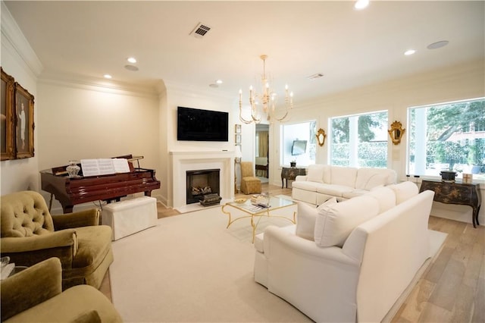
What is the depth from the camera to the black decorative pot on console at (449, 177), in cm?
376.3
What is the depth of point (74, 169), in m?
3.074
